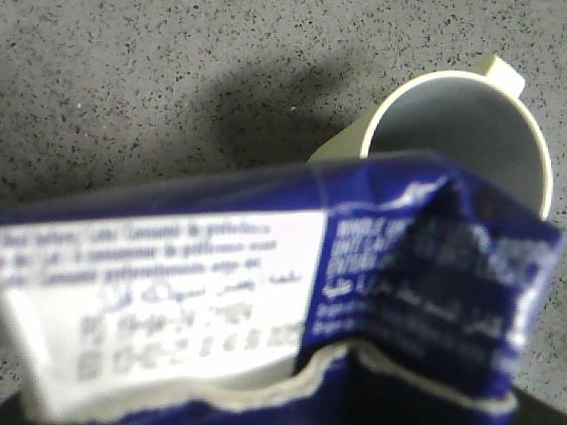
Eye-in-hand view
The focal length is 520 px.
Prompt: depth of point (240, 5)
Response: about 299 millimeters

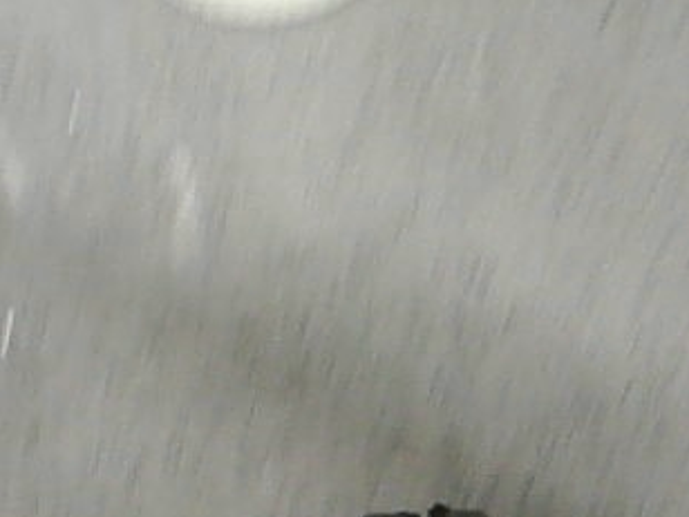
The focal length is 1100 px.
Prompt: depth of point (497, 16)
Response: about 319 millimeters

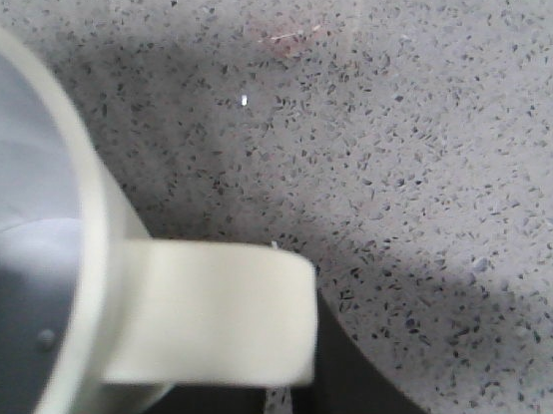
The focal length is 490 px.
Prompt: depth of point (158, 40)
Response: about 183 millimeters

